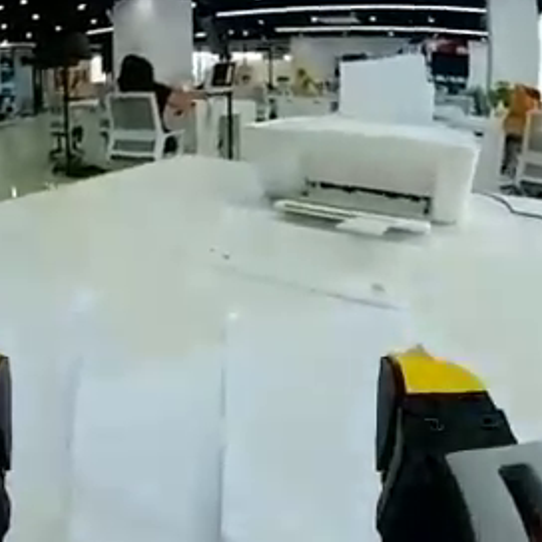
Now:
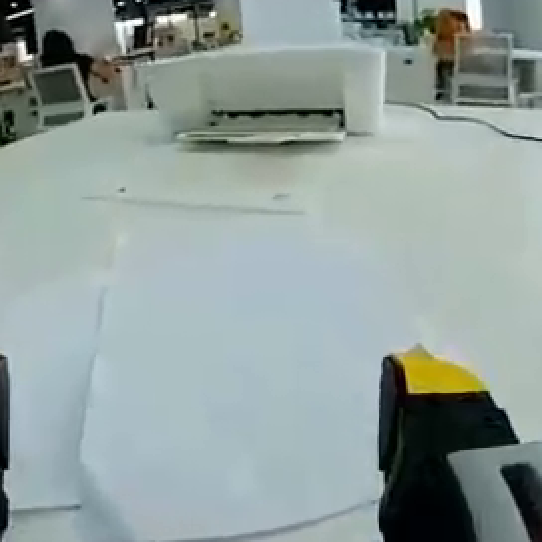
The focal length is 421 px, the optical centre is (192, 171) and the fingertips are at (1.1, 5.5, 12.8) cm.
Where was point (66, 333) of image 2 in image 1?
[186, 406]
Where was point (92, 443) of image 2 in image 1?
[232, 518]
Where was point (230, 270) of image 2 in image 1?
[339, 361]
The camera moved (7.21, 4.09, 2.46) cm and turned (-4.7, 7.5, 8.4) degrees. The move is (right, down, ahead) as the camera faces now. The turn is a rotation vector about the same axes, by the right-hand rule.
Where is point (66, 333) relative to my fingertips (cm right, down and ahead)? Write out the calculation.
Match in image 1: (186, 406)
Lens distortion: too large to triangulate
Estimated depth: about 25.9 cm
Right of the camera: about -8.5 cm
Down from the camera: about 10.9 cm
Offset = (right, down, depth) - fingertips = (-8.5, 10.9, 25.9) - (1.1, 5.5, 12.8) = (-9.6, 5.4, 13.1) cm
Between the fingers? no
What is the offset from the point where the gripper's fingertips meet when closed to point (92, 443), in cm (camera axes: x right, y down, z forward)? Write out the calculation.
Match in image 1: (232, 518)
Lens distortion: too large to triangulate
Estimated depth: about 16.9 cm
Right of the camera: about -4.8 cm
Down from the camera: about 13.2 cm
Offset = (right, down, depth) - fingertips = (-4.8, 13.2, 16.9) - (1.1, 5.5, 12.8) = (-5.9, 7.7, 4.1) cm
Between the fingers? no
